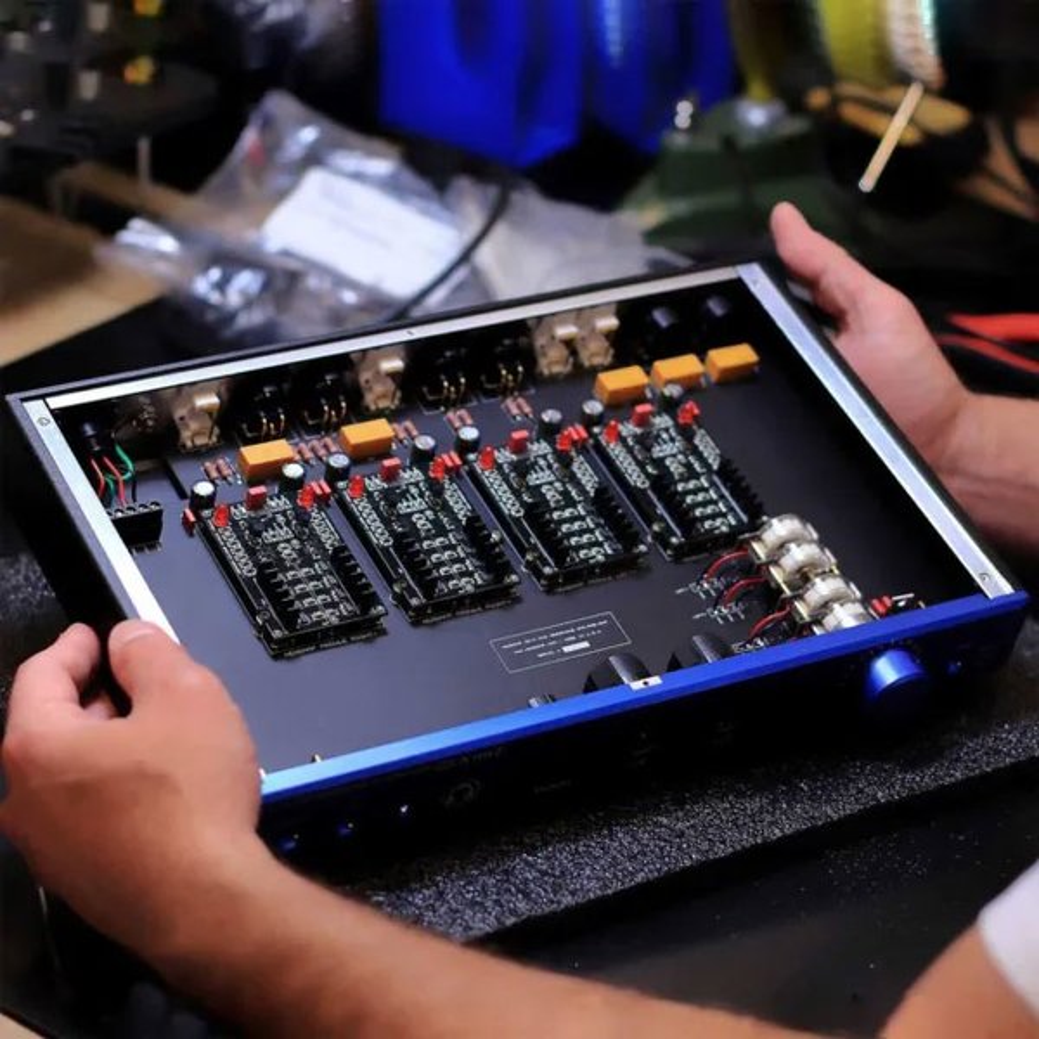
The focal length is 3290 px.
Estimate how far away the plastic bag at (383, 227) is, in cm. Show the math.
Opposite edges: (116, 237), (650, 264)
True span ≈ 29.7 cm
Span in the image = sqrt((650 - 116)^2 + (264 - 237)^2) = 535 px
Depth = focal length * true span / span in the image = 3290 * 29.7 / 535 = 182.6 cm
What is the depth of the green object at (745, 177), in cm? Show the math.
Opposite edges: (624, 199), (845, 199)
True span ≈ 12.8 cm
Span in the image = 845 - 624 = 221 px
Depth = focal length * true span / span in the image = 3290 * 12.8 / 221 = 190.6 cm
